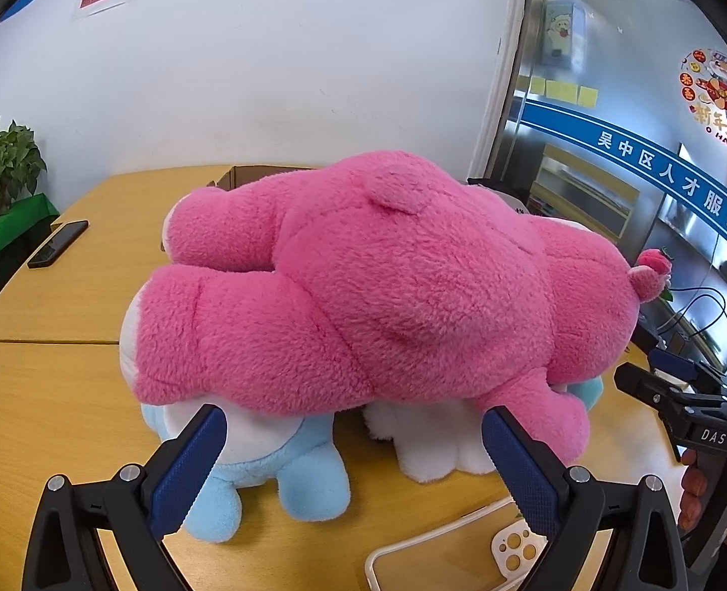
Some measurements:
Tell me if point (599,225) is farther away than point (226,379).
Yes

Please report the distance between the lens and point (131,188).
63.5 centimetres

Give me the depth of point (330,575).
14.4 centimetres

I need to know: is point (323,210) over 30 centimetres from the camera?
No

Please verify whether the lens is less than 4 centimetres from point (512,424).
No

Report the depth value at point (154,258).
39.4 centimetres

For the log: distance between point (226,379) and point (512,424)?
11.7 centimetres

